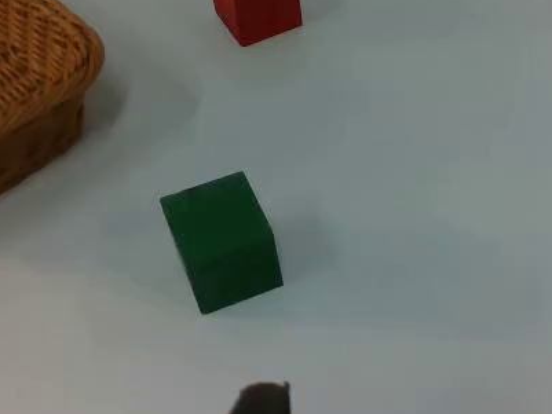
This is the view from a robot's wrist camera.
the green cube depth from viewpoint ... 43.3 cm.
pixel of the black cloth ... Black cloth not visible.
